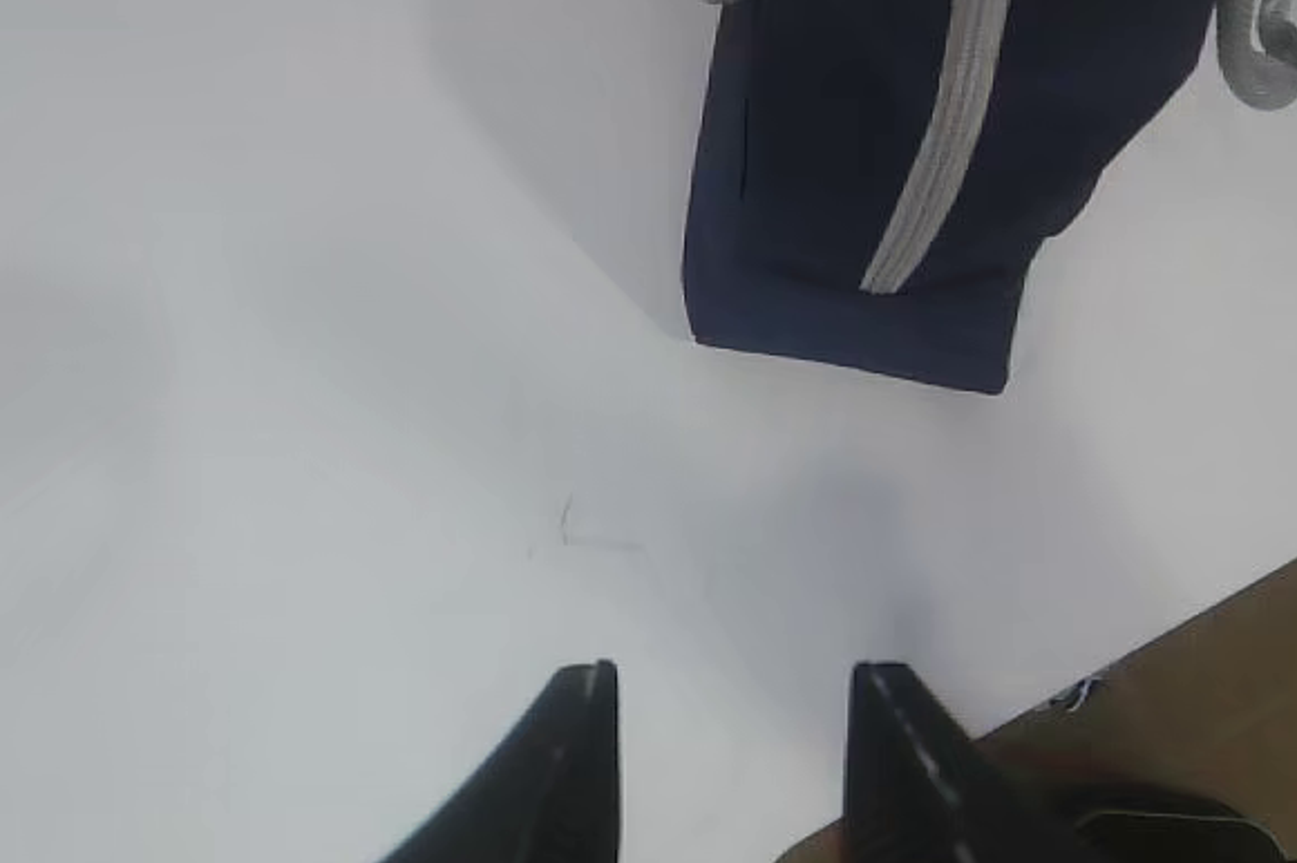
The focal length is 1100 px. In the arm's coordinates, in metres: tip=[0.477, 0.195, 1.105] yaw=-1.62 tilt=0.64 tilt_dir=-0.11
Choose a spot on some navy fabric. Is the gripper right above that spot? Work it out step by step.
Navy fabric: at (1110, 72)
Where the gripper would land: (684, 756)
Error right in the image: about 0.120 m
Error up in the image: about 0.197 m
Image right, in the arm's axes = (cos(yaw), sin(yaw)) = (cos(-1.62), sin(-1.62)) = (-0.049, -0.999)
Image up, in the arm's axes = (-sin(yaw), cos(yaw)) = (0.999, -0.049)
Move = error right * image right + error up * image up = 0.120 * (-0.049, -0.999) + 0.197 * (0.999, -0.049) = (0.191, -0.130) m
Target = tip + move = (0.477, 0.195) + (0.191, -0.130) = (0.668, 0.065) m
Length of the move = sqrt(0.191^2 + (-0.130)^2) = 0.231 m
Lined up (within 0.02 m)? 0.231 >= 0.02, so no
